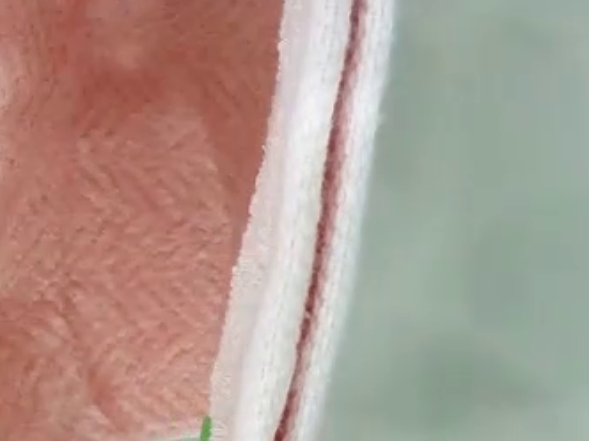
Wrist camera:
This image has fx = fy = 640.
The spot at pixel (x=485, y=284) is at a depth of 19.1 in.
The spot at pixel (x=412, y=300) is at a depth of 19.6 in.
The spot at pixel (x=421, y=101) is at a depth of 18.8 in.
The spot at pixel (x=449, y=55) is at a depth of 18.4 in.
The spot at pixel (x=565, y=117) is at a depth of 18.0 in.
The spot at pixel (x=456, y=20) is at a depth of 18.3 in.
